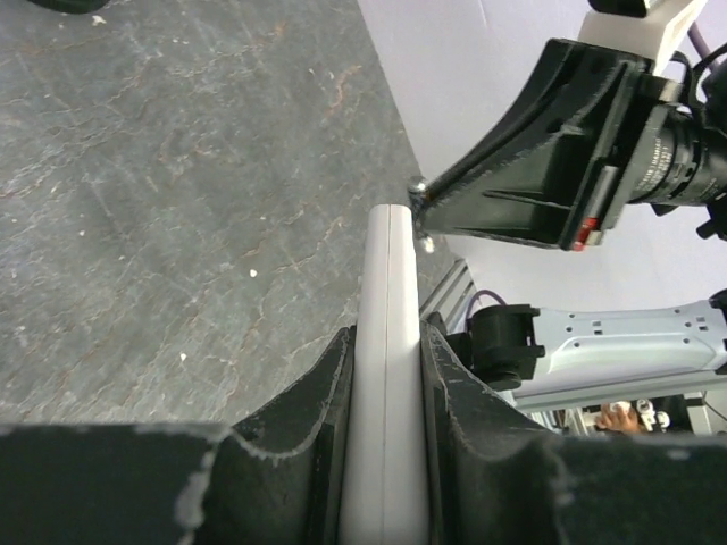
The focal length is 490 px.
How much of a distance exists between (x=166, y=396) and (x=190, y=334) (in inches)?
1.76

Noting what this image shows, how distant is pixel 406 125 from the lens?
0.802m

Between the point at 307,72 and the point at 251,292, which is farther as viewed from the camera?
the point at 307,72

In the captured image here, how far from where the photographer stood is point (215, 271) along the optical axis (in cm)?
36.9

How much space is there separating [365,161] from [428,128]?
8.25 inches

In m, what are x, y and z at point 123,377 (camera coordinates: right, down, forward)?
(-0.138, 0.061, 0.290)

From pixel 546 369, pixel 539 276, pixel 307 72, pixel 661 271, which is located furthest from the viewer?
pixel 539 276

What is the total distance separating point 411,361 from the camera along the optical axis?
0.373ft

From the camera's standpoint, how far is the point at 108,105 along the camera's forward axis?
32.8cm

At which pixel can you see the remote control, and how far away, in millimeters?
[392, 260], 148 millimeters

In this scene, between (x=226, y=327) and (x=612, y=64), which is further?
(x=226, y=327)

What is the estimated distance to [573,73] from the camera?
24.7cm

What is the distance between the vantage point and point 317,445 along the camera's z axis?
0.066m

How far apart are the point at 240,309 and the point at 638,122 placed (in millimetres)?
293

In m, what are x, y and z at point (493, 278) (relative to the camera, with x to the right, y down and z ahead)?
(0.231, 0.011, 0.852)

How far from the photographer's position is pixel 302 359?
1.406 ft

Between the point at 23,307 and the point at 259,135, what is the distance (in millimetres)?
258

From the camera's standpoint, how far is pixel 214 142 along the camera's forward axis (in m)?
0.403
